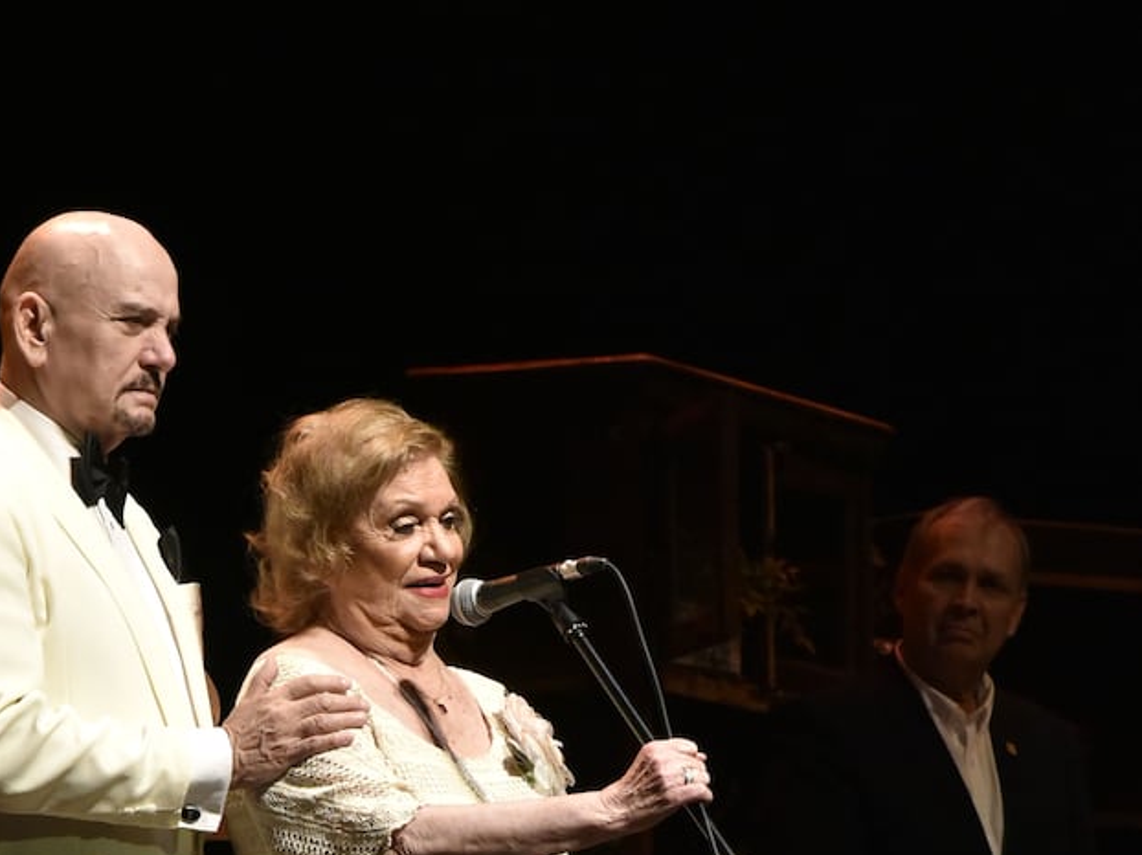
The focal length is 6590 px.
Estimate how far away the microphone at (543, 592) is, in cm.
698.8
